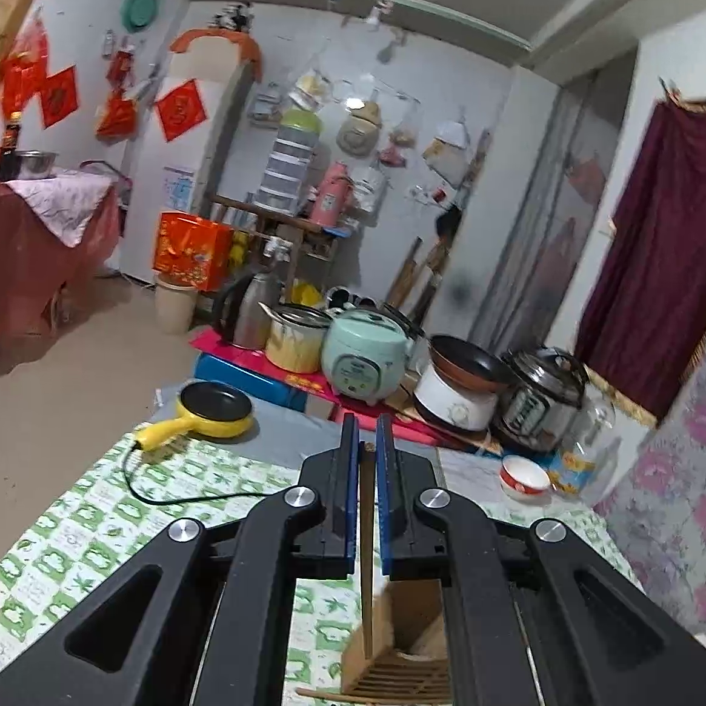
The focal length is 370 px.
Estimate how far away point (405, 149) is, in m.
2.170
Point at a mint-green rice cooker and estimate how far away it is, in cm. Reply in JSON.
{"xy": [366, 348], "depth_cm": 87.3}
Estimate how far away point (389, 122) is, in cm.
211.4
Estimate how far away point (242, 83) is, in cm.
189.4
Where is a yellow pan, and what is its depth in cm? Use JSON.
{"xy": [211, 409], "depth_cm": 63.8}
